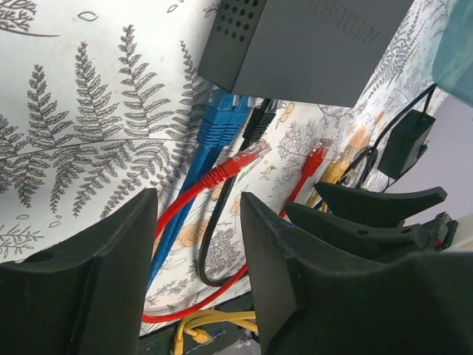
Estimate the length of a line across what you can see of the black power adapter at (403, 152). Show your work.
Real span: about 11.6 cm
Edges: (394, 179), (419, 111)
Span in the image = sqrt((419 - 394)^2 + (179 - 111)^2) = 72 px
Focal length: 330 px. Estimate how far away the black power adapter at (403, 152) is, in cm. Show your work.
Distance from the camera = focal length * real span / span in the image = 330 * 11.6 / 72 = 53.2 cm
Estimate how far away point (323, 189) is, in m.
0.368
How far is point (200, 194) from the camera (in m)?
0.225
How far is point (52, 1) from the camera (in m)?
0.104
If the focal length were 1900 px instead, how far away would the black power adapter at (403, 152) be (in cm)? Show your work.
Distance from the camera = focal length * real span / span in the image = 1900 * 11.6 / 72 = 306.1 cm
